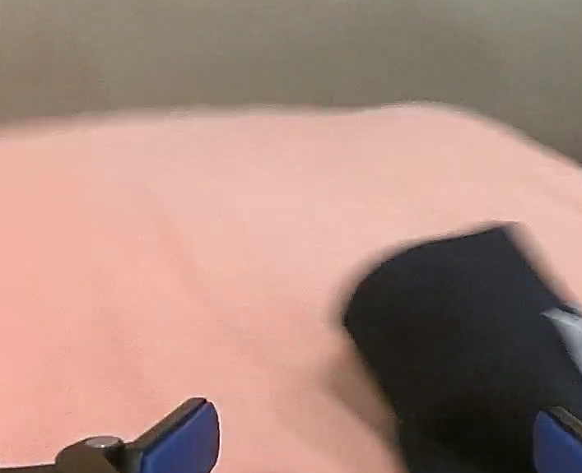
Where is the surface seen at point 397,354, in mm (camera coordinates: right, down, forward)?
(35, 39, 200)

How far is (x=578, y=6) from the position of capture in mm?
916

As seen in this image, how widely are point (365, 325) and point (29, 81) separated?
0.399 metres

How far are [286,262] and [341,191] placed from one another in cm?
8.7

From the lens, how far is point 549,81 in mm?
903

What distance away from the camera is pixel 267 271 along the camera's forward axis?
0.935ft

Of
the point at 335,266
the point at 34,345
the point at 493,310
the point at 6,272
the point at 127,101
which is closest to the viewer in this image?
the point at 493,310

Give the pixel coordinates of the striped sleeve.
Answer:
(481, 340)

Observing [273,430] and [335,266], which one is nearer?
[273,430]

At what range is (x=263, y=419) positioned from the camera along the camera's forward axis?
20.9 cm

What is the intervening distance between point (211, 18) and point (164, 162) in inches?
9.99

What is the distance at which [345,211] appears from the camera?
0.342 m

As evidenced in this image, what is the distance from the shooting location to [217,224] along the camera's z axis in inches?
12.31

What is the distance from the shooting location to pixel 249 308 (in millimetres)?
260

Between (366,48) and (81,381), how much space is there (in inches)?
22.02

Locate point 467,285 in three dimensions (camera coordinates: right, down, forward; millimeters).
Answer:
(57, 16, 195)

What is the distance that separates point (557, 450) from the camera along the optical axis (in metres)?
0.118

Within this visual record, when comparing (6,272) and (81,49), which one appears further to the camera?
(81,49)
